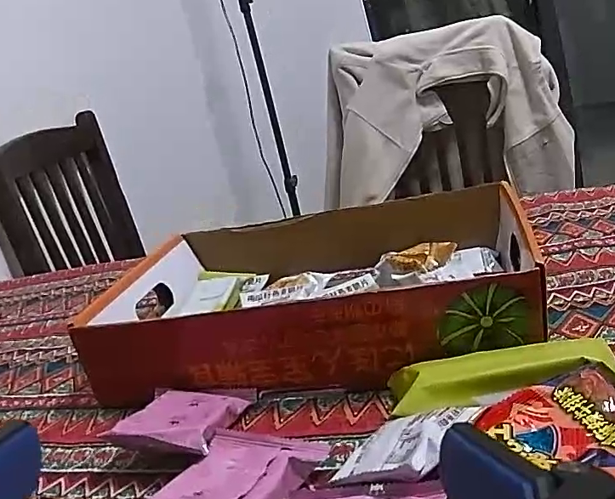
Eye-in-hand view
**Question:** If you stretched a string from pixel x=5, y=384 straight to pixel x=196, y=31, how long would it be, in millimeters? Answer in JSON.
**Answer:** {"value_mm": 1701}

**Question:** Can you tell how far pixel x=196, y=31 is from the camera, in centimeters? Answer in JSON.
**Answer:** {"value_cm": 199}

